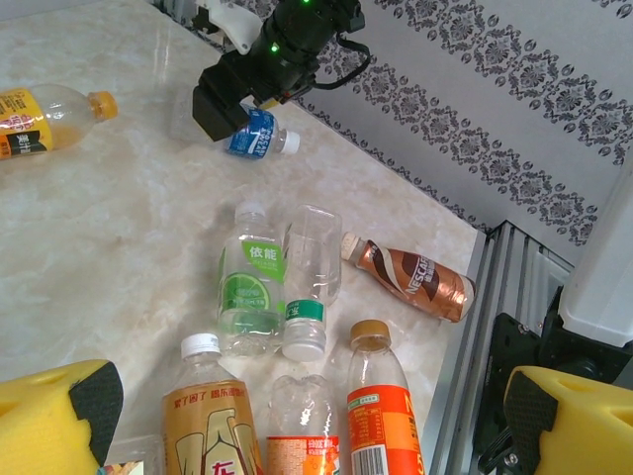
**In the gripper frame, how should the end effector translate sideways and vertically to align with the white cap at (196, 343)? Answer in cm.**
The sideways and vertical offset from the gripper's axis to the white cap at (196, 343) is 9.2 cm to the left and 13.7 cm down.

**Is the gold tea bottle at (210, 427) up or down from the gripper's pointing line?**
In gripper coordinates, pointing straight at the gold tea bottle at (210, 427) requires the gripper to move down.

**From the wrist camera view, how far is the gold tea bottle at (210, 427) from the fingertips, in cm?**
From the fingertips, the distance to the gold tea bottle at (210, 427) comes to 20.2 cm.

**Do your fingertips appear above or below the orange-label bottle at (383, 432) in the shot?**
The fingertips appear above the orange-label bottle at (383, 432) in the shot.

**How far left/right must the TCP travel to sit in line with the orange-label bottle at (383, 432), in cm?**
To line the gripper up with the orange-label bottle at (383, 432), it needs to move 5.7 cm to the right.

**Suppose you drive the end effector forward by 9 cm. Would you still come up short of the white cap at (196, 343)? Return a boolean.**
True

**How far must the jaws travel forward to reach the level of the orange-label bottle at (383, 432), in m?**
Along the gripper's pointing direction, the orange-label bottle at (383, 432) lies ahead of the fingertips by 0.143 m.

